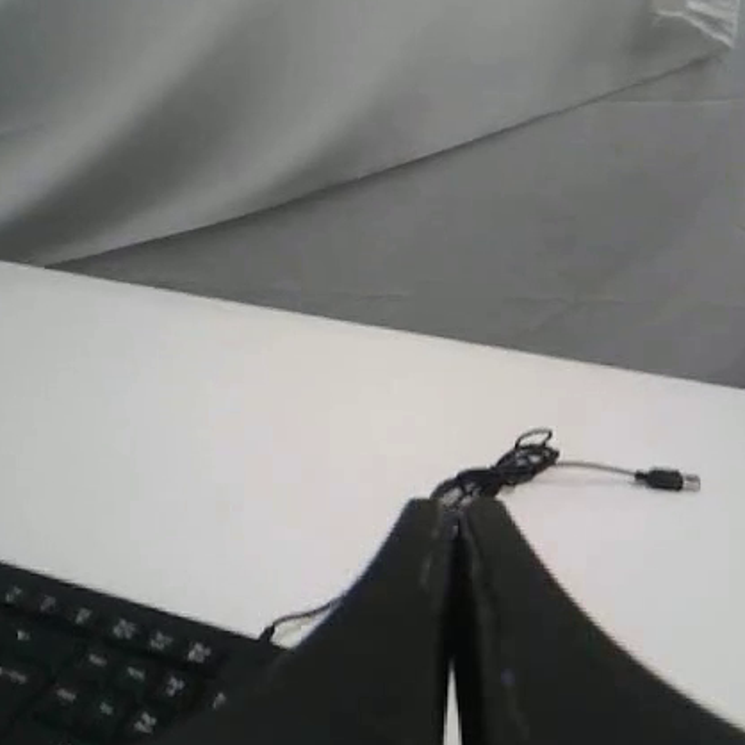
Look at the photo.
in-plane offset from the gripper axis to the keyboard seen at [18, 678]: Left 17.8 cm and down 18.3 cm.
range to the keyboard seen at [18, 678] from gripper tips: 32.8 cm.
